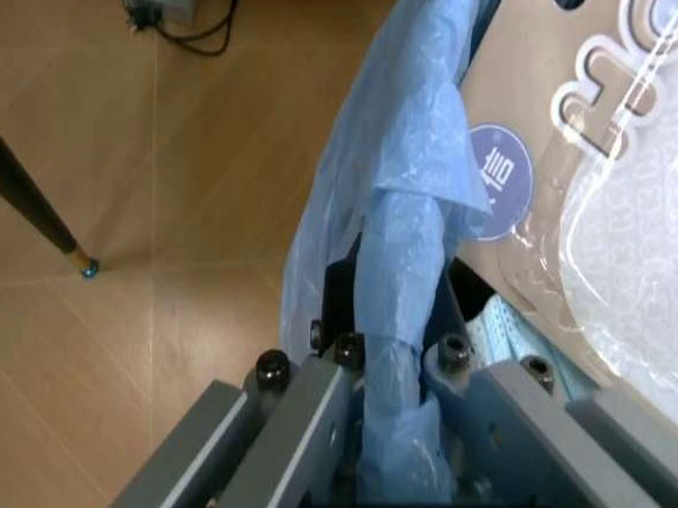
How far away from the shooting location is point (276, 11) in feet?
3.017

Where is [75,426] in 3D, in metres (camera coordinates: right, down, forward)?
(-0.486, 0.239, 0.710)

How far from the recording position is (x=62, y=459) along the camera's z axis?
697 millimetres

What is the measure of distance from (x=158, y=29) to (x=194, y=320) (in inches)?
19.90

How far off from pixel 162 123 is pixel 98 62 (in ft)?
0.574

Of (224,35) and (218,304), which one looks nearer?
(218,304)

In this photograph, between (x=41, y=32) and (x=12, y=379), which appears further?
(x=41, y=32)

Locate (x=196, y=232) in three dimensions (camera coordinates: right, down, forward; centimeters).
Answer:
(-29.7, -3.4, 80.2)

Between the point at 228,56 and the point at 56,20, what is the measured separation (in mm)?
373

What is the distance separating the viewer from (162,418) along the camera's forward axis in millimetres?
734

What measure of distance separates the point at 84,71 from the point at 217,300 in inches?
18.85

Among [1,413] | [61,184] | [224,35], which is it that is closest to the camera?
[1,413]

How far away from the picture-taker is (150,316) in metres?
0.762

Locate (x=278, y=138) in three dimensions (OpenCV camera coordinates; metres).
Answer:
(-0.136, -0.194, 0.861)

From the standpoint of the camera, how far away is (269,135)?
33.88 inches

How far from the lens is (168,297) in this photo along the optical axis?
2.534 ft

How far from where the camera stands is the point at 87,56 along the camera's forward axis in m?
0.841

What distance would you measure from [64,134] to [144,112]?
0.159 metres

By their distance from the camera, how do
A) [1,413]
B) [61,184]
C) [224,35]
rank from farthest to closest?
[224,35] > [61,184] > [1,413]

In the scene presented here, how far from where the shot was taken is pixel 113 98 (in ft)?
2.724

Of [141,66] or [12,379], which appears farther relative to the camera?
[141,66]

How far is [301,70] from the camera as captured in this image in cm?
89.9

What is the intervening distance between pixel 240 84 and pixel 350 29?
289mm
